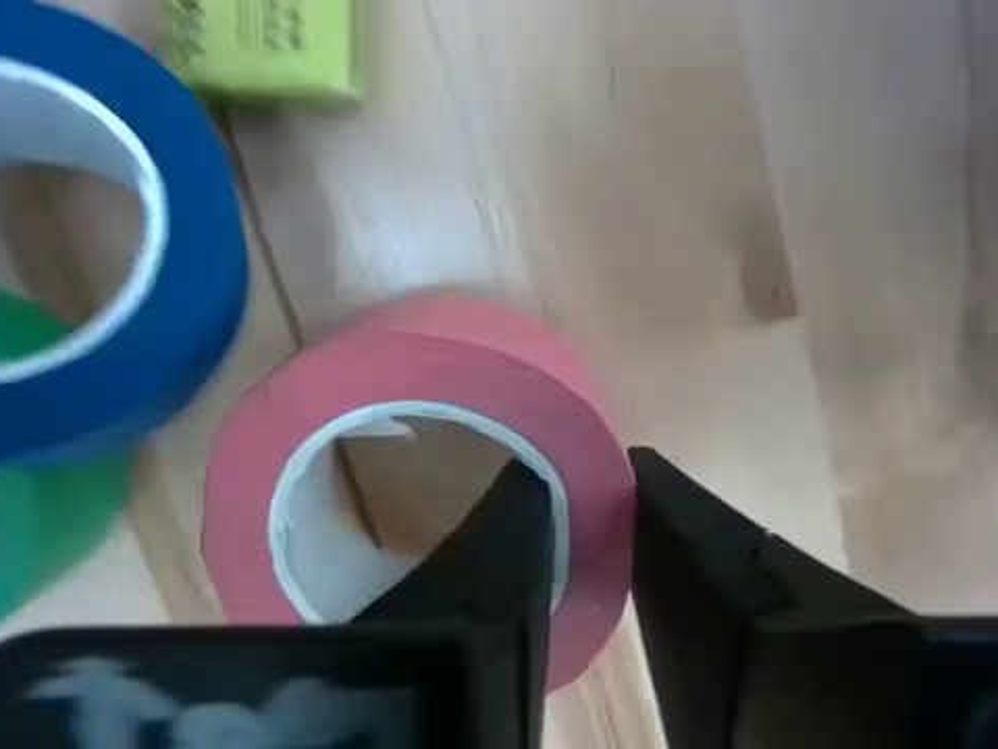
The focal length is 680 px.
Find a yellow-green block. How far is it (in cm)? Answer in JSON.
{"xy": [254, 48], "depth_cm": 10.0}
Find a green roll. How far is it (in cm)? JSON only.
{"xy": [46, 508], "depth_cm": 11.1}
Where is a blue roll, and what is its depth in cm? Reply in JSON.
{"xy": [9, 84], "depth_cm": 8.7}
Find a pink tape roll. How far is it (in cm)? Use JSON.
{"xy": [443, 356], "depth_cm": 9.1}
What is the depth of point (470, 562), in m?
0.069
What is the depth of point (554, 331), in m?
0.119
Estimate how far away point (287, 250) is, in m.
0.121
